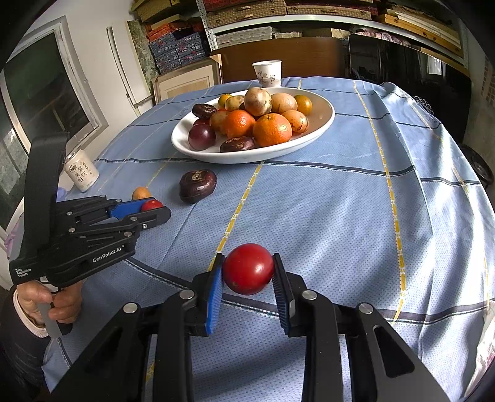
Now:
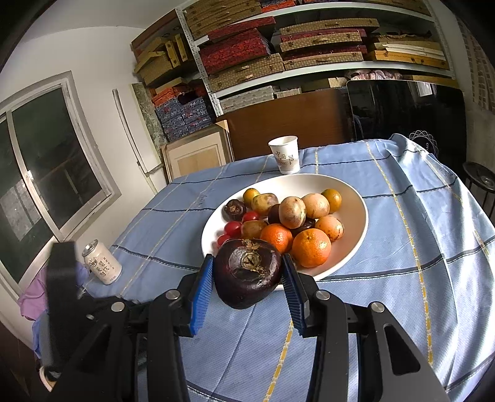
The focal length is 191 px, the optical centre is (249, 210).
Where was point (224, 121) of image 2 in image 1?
[218, 55]
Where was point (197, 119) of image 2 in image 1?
[191, 53]
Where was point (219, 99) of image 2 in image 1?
[215, 35]
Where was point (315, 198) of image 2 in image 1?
[283, 95]
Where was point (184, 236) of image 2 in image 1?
[161, 138]
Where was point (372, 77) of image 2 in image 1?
[377, 36]
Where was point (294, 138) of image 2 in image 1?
[278, 61]
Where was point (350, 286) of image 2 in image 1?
[309, 171]
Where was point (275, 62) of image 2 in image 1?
[278, 6]
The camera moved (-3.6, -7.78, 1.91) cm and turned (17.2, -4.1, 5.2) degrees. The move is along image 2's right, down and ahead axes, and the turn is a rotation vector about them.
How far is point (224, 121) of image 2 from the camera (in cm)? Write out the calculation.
Match in image 1: (218, 55)
Lens distortion: too large to triangulate
Depth by eye ≈ 126.0 cm
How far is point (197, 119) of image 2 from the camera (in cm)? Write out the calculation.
Match in image 1: (191, 53)
Lens distortion: too large to triangulate
Depth by eye ≈ 141.4 cm
